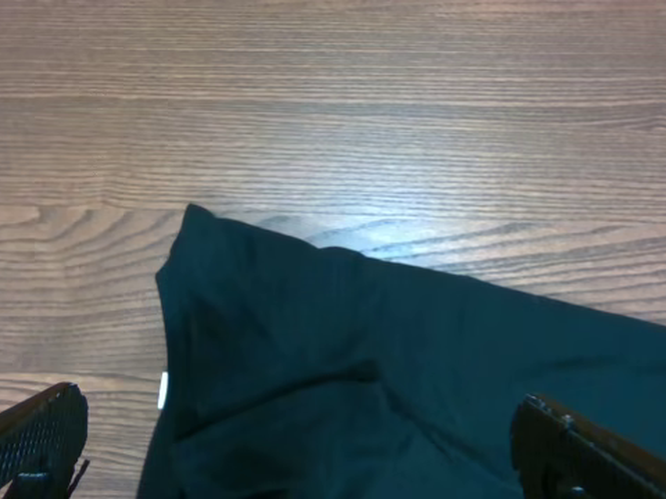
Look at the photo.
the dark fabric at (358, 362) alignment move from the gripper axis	right: 4.1 cm, down: 14.4 cm
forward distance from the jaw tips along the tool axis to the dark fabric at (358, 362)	18.6 cm
